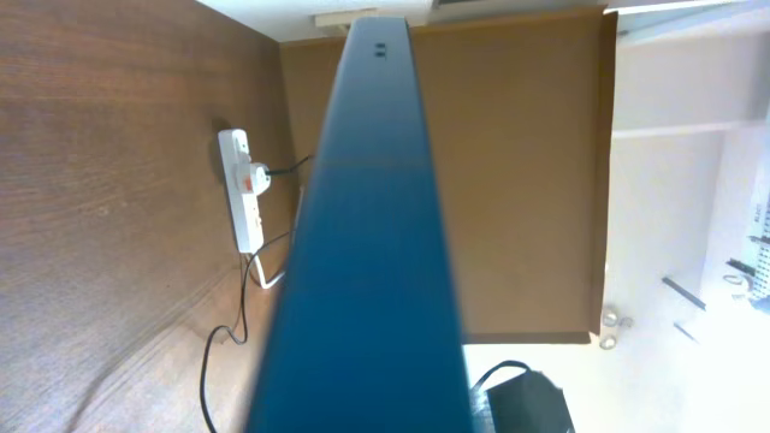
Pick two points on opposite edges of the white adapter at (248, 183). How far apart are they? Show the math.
True span ≈ 20.5 cm
Edge pixels: (239, 129), (259, 247)
Apparent span = √((259 - 239)² + (247 - 129)²) = 120 px
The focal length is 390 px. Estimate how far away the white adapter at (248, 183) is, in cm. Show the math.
Depth = focal length × true span / apparent span = 390 × 20.5 / 120 = 66.6 cm
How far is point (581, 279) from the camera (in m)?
1.036
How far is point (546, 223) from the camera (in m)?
1.005
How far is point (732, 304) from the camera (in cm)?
226.7
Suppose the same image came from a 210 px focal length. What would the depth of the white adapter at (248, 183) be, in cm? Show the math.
Depth = focal length × true span / apparent span = 210 × 20.5 / 120 = 35.9 cm
